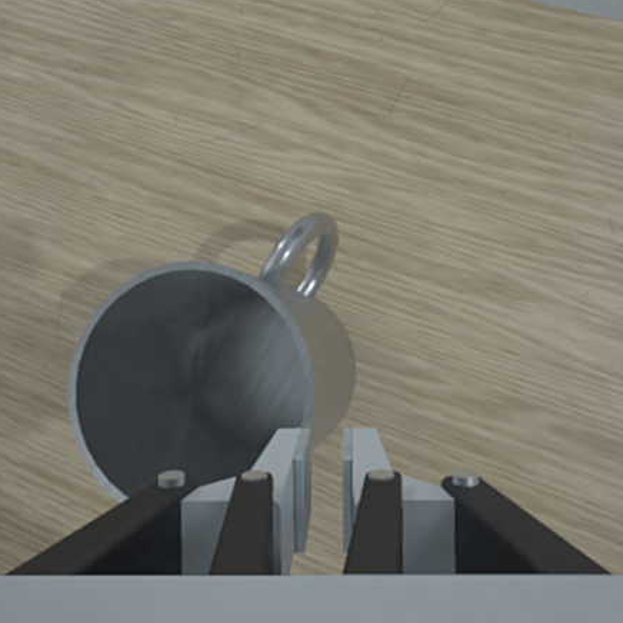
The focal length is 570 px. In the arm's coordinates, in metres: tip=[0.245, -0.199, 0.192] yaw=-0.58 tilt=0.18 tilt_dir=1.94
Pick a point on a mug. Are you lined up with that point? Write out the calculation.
Mug: pixel (210, 366)
Spot straight below the gripper: (380, 399)
Gap right in the image: about -0.091 m
Gap up in the image: about 0.017 m
Image right, in the arm's axes = (cos(yaw), sin(yaw)) = (cos(-0.58), sin(-0.58)) = (0.836, -0.548)
Image up, in the arm's axes = (-sin(yaw), cos(yaw)) = (0.548, 0.836)
Move = gap right * image right + gap up * image up = -0.091 * (0.836, -0.548) + 0.017 * (0.548, 0.836) = (-0.067, 0.064) m
New position = tip + move = (0.245, -0.199) + (-0.067, 0.064) = (0.178, -0.135) m
Length of the move = sqrt((-0.067)^2 + 0.064^2) = 0.093 m
Lined up (within 0.02 m)? 0.093 >= 0.02, so no
